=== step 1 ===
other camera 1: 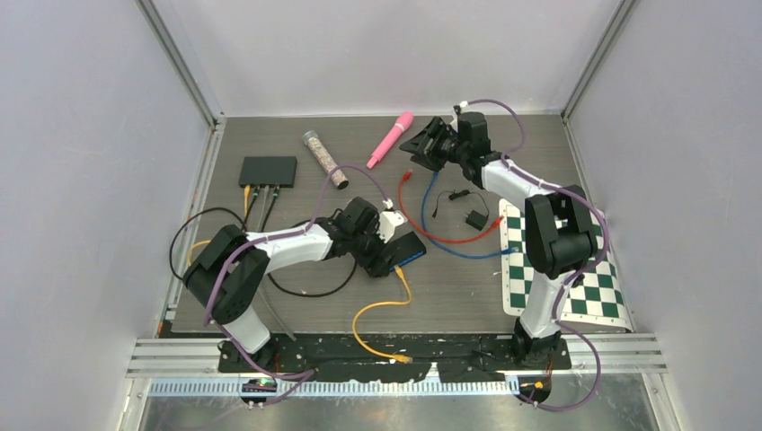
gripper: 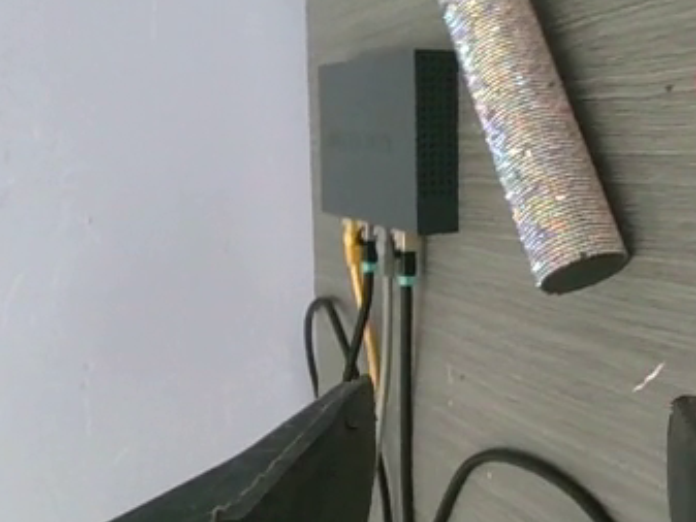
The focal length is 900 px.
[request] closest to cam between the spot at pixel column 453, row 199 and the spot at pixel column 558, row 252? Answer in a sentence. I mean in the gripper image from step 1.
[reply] Of the spot at pixel column 453, row 199 and the spot at pixel column 558, row 252, the camera is closer to the spot at pixel column 558, row 252.
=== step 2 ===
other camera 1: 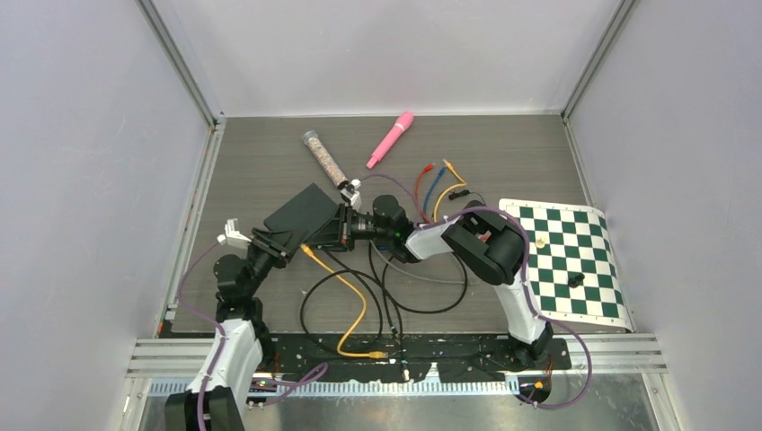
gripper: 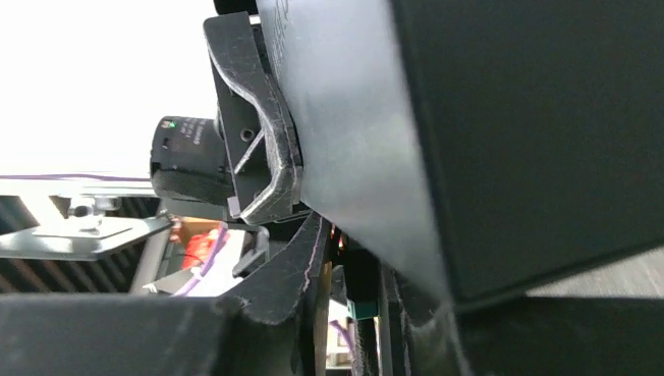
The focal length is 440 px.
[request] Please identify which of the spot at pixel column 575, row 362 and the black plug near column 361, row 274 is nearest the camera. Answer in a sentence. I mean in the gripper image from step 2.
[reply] Between the spot at pixel column 575, row 362 and the black plug near column 361, row 274, the one that comes first in depth is the spot at pixel column 575, row 362.
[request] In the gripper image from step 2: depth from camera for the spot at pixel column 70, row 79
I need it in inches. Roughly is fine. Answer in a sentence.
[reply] The spot at pixel column 70, row 79 sits 24 in from the camera.
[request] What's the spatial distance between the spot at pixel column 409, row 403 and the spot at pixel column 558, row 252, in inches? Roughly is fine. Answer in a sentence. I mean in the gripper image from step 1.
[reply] distance from the spot at pixel column 409, row 403 to the spot at pixel column 558, row 252 is roughly 10 in
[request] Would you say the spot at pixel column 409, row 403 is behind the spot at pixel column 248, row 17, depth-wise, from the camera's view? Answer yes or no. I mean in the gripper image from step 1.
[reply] No
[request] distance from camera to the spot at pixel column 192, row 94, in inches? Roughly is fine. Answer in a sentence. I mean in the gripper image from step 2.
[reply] The distance from the camera to the spot at pixel column 192, row 94 is 25 in.
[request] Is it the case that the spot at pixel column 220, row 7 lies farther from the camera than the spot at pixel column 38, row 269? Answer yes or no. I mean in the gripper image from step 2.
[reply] No
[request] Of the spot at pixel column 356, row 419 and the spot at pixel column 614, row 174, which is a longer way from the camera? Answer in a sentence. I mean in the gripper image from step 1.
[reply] Seen from the camera, of the spot at pixel column 356, row 419 and the spot at pixel column 614, row 174 the further one is the spot at pixel column 614, row 174.
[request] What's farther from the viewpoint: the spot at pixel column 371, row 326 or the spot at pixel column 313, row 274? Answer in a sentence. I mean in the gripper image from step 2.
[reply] Of the spot at pixel column 371, row 326 and the spot at pixel column 313, row 274, the one with the larger depth is the spot at pixel column 371, row 326.
